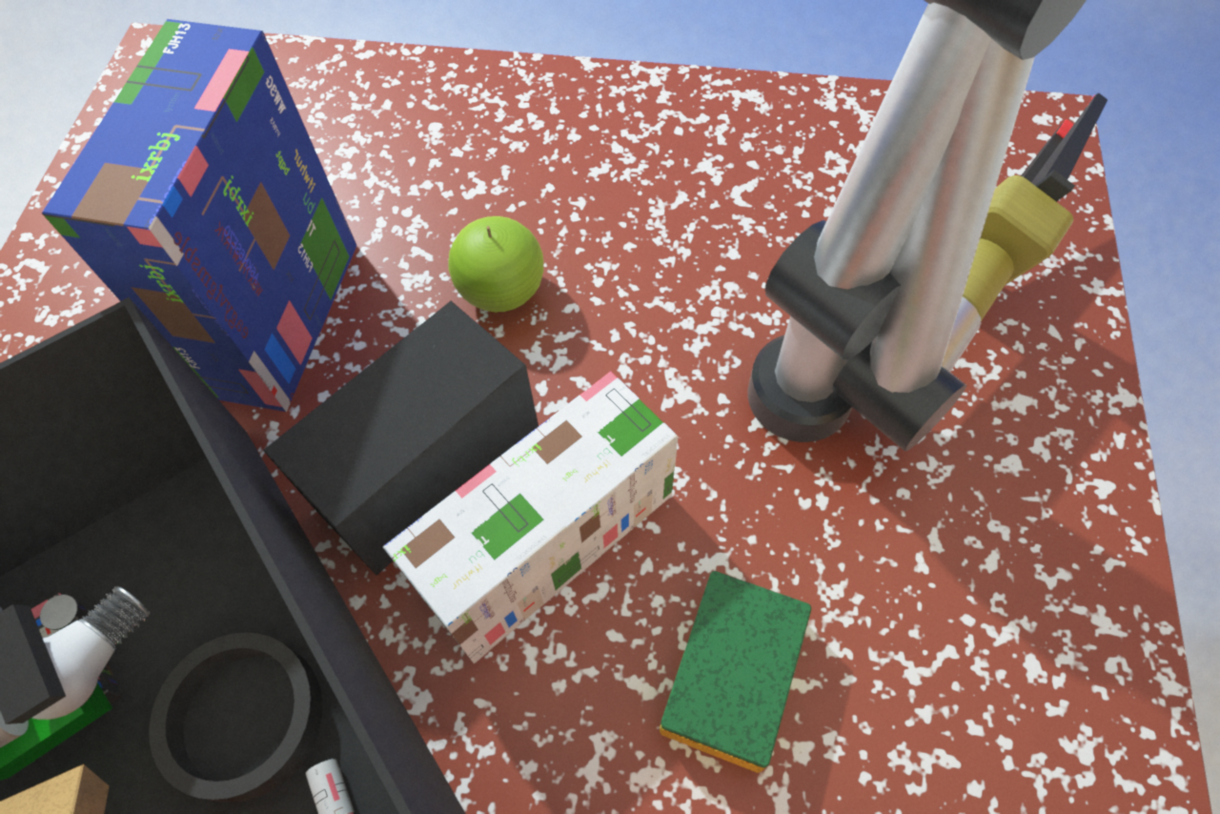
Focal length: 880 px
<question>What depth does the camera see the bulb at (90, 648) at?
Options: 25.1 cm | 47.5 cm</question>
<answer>47.5 cm</answer>
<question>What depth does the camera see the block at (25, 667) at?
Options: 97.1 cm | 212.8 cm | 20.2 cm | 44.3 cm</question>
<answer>44.3 cm</answer>
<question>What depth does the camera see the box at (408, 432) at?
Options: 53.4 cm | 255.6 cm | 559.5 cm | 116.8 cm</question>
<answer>53.4 cm</answer>
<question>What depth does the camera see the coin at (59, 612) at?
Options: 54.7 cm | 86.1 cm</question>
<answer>54.7 cm</answer>
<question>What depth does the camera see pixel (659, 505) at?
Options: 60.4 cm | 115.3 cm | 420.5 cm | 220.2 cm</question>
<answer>60.4 cm</answer>
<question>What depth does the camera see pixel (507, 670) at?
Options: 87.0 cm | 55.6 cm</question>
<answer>55.6 cm</answer>
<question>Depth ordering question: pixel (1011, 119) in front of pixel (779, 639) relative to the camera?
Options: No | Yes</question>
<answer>Yes</answer>
